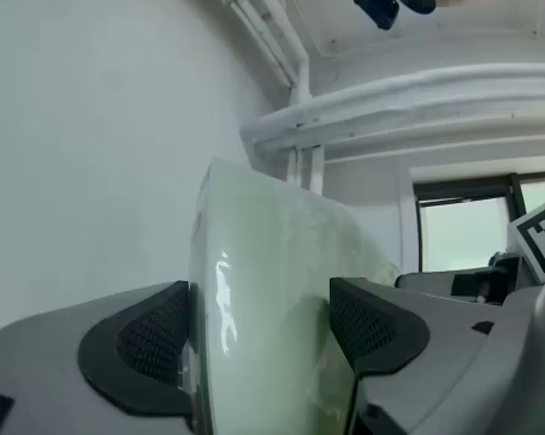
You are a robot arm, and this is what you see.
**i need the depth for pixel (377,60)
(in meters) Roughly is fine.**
1.17 m

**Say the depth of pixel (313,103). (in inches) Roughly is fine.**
37 in

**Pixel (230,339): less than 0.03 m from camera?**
no

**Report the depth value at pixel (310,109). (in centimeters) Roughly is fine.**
95 cm

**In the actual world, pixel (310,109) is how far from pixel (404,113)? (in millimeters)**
564 mm

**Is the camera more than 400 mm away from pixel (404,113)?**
yes

